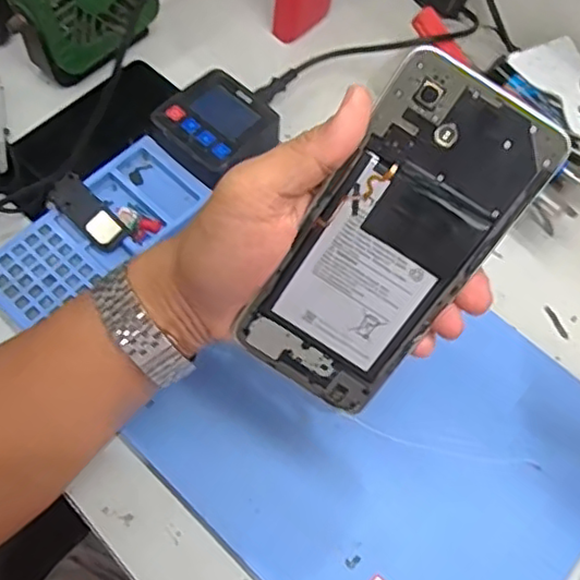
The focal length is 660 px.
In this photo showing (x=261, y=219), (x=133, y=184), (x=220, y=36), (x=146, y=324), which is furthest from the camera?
(x=220, y=36)

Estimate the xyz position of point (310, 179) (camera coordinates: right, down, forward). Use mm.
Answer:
(8, -47, 274)

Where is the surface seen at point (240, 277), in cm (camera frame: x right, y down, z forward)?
(-2.2, -0.6, 29.4)

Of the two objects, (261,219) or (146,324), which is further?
(146,324)

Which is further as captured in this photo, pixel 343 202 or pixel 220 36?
pixel 220 36

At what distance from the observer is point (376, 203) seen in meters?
0.29

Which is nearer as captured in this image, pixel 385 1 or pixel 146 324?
pixel 146 324

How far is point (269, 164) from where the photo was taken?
0.27 meters

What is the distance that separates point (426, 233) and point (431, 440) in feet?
0.53

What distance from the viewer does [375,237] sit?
0.958 ft

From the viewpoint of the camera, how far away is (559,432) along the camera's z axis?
0.40m

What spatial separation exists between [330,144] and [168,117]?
21.0 centimetres

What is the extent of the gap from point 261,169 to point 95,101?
274 mm

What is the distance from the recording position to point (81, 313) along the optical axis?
33.5cm

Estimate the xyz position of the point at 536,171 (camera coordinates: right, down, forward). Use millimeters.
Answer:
(101, -49, 267)

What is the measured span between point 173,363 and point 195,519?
4.01 inches

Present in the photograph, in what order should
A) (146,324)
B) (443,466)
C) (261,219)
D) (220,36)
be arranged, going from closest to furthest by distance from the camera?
(261,219), (146,324), (443,466), (220,36)

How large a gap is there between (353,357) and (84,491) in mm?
180

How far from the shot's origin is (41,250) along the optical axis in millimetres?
423

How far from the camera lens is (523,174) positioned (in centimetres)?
26.9

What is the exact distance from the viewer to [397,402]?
0.41 m

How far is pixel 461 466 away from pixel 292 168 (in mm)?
219

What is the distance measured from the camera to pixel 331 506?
38.1 centimetres
